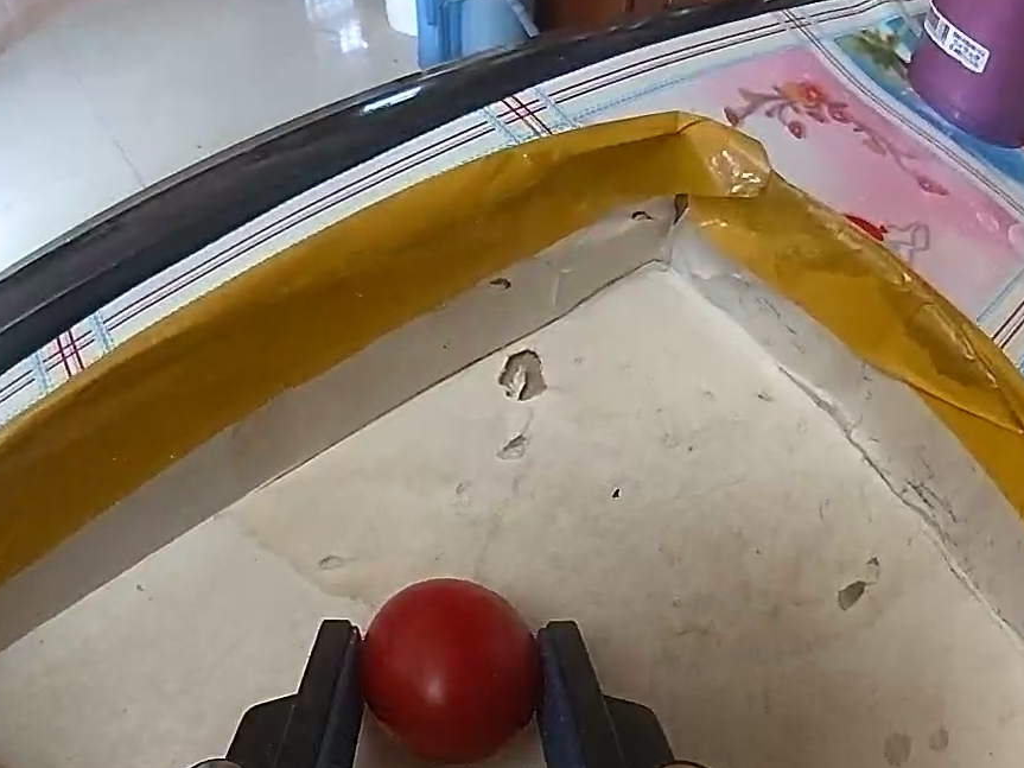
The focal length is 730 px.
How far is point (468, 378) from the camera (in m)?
0.162
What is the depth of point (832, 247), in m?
0.130
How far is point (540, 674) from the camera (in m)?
0.114
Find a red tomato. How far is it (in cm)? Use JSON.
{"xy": [447, 659], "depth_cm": 10.7}
